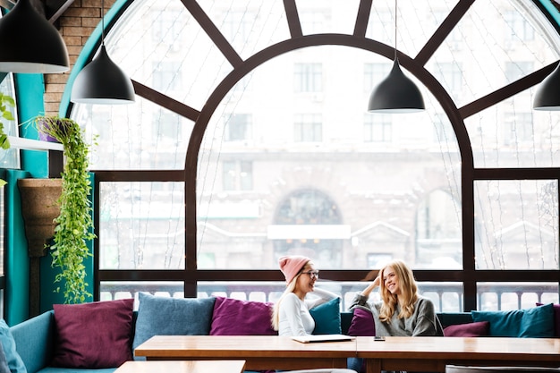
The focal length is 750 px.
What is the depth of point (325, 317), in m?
5.531
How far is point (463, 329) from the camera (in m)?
5.477
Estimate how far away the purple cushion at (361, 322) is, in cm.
555.5
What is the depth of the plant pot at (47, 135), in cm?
592.2
